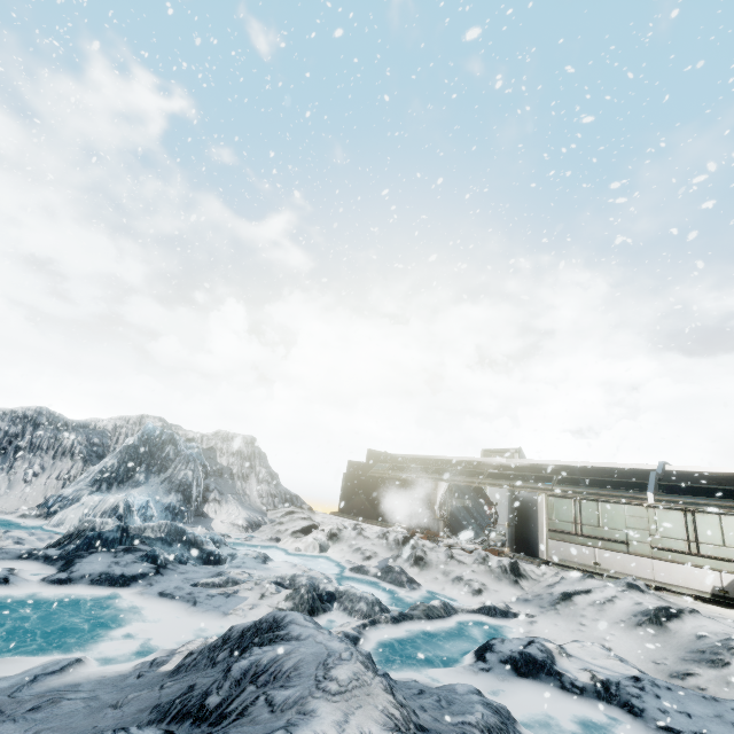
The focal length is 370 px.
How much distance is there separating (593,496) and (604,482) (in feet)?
17.4

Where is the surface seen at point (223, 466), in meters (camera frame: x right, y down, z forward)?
(-9.95, 6.85, 25.36)

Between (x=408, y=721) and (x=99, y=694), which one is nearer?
(x=408, y=721)

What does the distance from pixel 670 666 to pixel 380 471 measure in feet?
57.9

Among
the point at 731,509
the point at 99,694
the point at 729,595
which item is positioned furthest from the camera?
the point at 731,509

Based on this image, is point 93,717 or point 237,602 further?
point 237,602

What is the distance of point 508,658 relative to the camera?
7570mm

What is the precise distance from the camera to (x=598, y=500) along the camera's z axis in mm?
14883

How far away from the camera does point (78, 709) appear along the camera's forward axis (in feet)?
14.3

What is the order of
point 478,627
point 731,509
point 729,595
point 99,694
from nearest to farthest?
point 99,694 → point 478,627 → point 729,595 → point 731,509

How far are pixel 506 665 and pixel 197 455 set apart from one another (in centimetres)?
2198

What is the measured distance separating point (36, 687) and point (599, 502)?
1707cm

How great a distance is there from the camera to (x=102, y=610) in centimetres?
829

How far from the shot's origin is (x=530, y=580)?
1371 centimetres

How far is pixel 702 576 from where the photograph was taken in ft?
39.9

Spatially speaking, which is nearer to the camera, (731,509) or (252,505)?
(731,509)

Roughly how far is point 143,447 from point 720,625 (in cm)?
2587

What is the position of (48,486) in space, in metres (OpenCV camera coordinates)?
(-16.64, 6.27, 19.19)

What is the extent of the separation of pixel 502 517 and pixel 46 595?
16.4 meters

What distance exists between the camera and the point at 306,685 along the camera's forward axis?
346cm

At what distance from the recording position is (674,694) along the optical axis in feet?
23.1

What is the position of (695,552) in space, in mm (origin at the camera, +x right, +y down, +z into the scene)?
(11128, 6273, 12430)

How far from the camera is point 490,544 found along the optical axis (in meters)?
18.1
